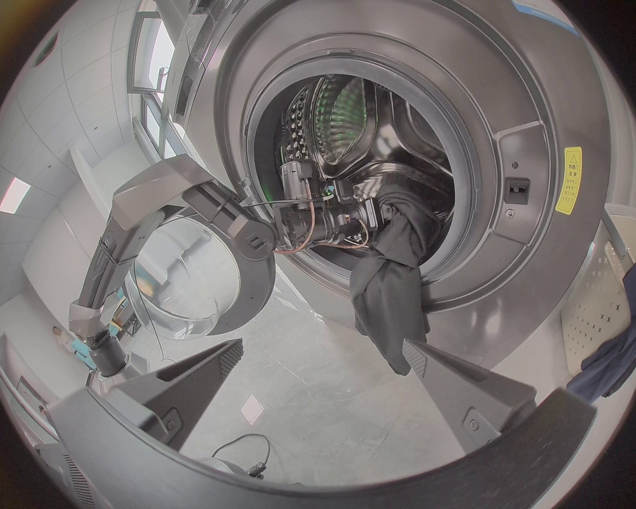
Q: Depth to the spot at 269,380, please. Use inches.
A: 20.8 inches.
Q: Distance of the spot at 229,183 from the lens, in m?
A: Approximately 0.324 meters.
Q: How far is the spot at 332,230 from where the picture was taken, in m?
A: It's 0.242 meters away.
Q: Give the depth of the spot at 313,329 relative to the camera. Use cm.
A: I'd estimate 63.5 centimeters.
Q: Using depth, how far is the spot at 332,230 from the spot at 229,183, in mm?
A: roughly 252 millimeters
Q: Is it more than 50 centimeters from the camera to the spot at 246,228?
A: nope
